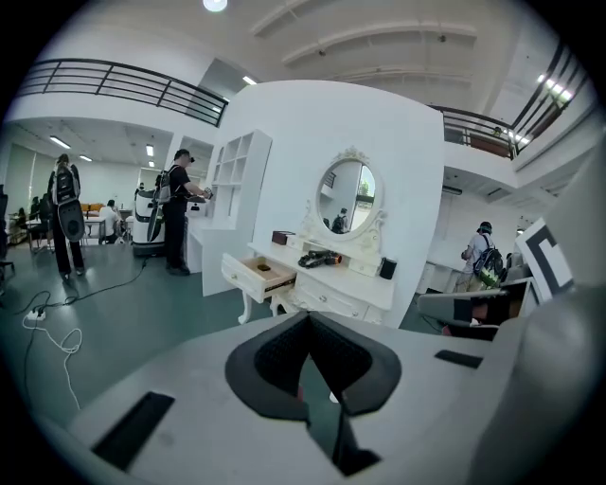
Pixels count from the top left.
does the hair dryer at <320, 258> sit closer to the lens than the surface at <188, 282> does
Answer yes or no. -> Yes
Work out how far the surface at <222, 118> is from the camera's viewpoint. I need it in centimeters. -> Estimated at 245.6 cm.
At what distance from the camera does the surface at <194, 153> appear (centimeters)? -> 265.9 cm from the camera.
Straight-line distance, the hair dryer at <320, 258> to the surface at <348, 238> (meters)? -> About 0.282 m, straight-line.
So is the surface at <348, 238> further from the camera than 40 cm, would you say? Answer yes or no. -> Yes
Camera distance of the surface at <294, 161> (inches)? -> Estimated at 50.3 in.
